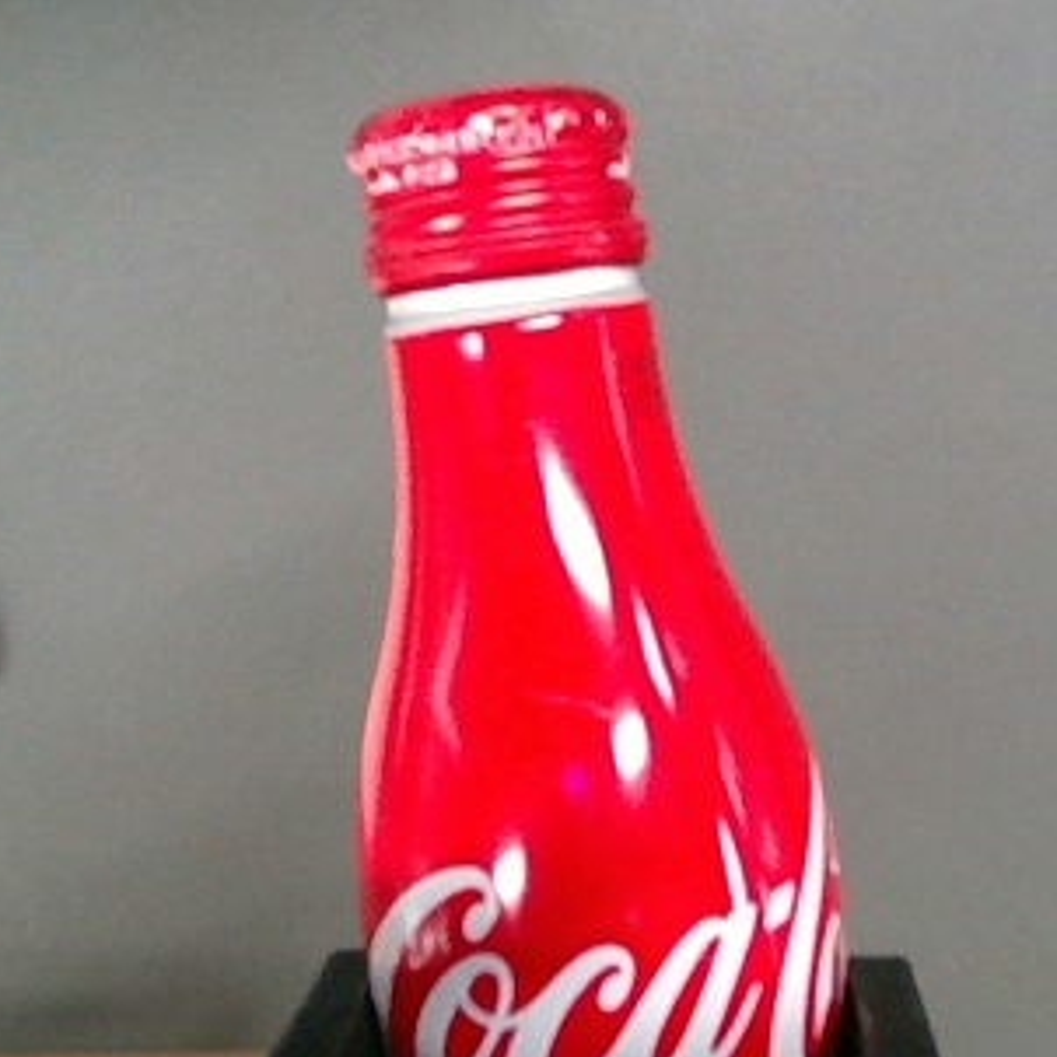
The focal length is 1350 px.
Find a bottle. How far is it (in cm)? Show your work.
Position in the image: (596, 838)
Edge pixels: (365, 760), (798, 730)
Size in pixels = √((798 − 365)² + (760 − 730)²) = 434 px
Actual size ≈ 4.3 cm
Depth = focal length × actual size ÷ size in pixels = 1350 × 4.3 ÷ 434 = 13.4 cm
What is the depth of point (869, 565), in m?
0.53
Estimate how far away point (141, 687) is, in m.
0.52
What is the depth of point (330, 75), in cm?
47.3
